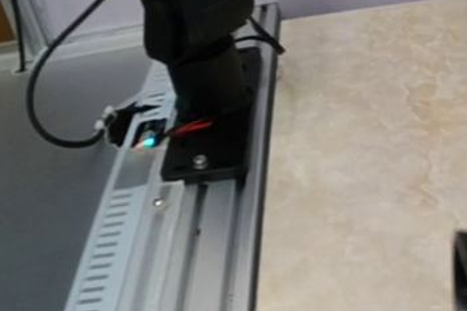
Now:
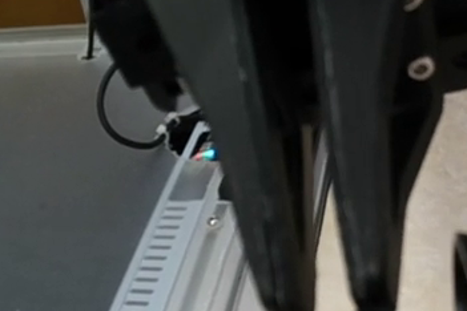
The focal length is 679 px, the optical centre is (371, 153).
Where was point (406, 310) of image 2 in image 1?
[356, 257]
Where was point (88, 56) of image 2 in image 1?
[21, 69]
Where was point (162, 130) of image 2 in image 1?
[101, 126]
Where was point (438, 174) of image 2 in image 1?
[373, 128]
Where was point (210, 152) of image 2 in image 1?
[150, 140]
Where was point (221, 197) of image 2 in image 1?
[164, 179]
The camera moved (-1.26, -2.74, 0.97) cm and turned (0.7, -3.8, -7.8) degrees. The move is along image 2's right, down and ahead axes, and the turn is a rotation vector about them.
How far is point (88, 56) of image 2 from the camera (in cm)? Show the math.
Same point in image 1: (21, 69)
Lens distortion: too large to triangulate
Depth ≈ 73.7 cm
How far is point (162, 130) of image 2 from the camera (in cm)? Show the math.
Same point in image 1: (101, 126)
Lens distortion: too large to triangulate
Depth ≈ 59.4 cm
